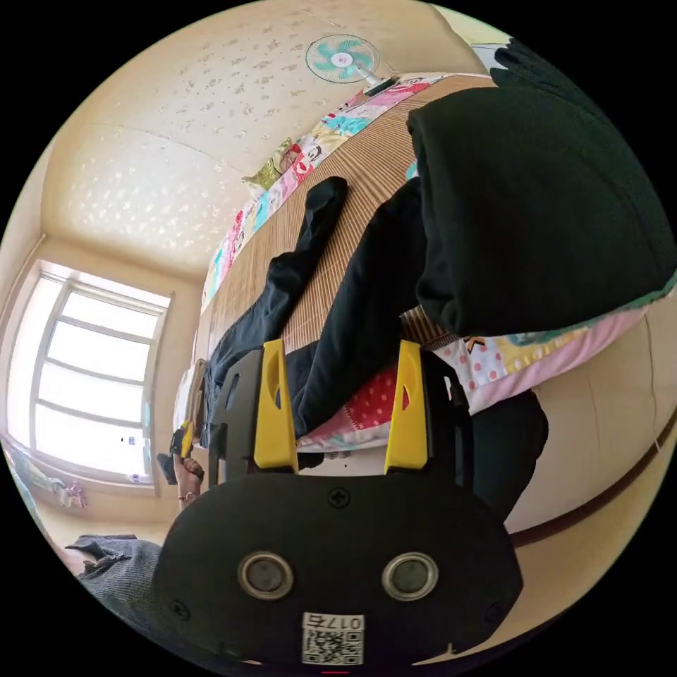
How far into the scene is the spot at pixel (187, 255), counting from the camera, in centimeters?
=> 158.5 centimeters from the camera.
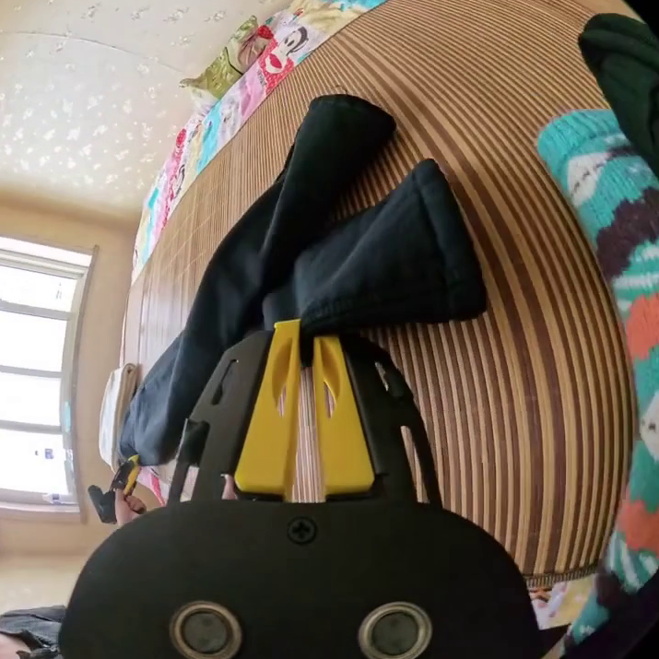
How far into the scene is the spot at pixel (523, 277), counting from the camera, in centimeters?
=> 15.3 centimeters from the camera.
